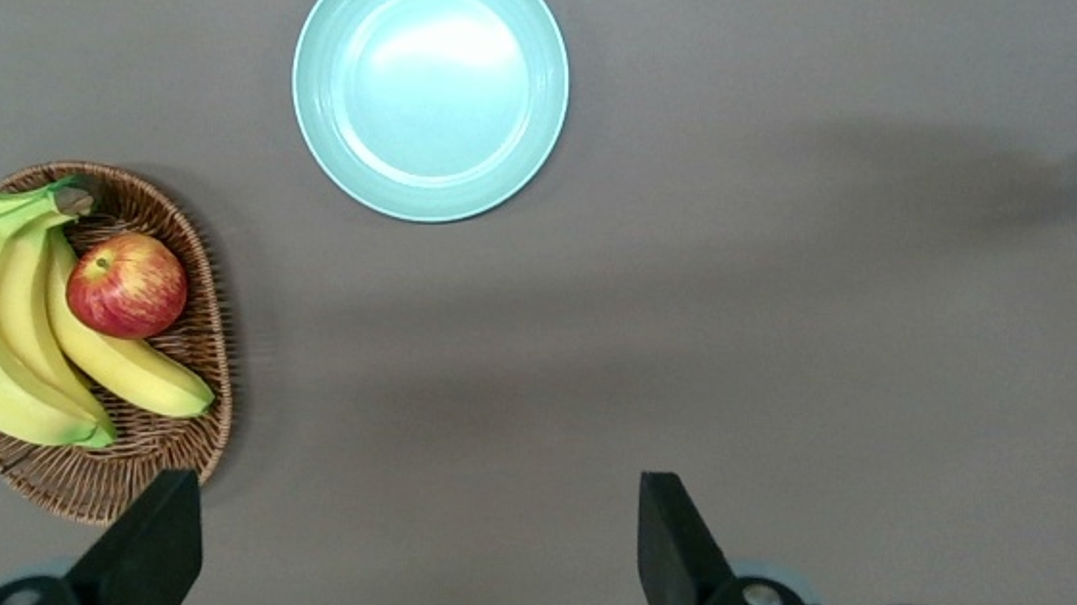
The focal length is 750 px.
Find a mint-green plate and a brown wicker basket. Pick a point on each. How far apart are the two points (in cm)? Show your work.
Mint-green plate: pixel (430, 68), depth ≈ 54.5 cm
Brown wicker basket: pixel (81, 484), depth ≈ 57.6 cm
Offset in the image plane ≈ 42.1 cm
Depth offset = 57.6 - 54.5 = 3.1 cm
Distance = √(offset in the image plane² + depth offset²) = √(42.1² + 3.1²) = 42.2 cm
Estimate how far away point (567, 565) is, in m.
0.590
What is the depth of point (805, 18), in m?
0.539
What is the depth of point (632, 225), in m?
0.559
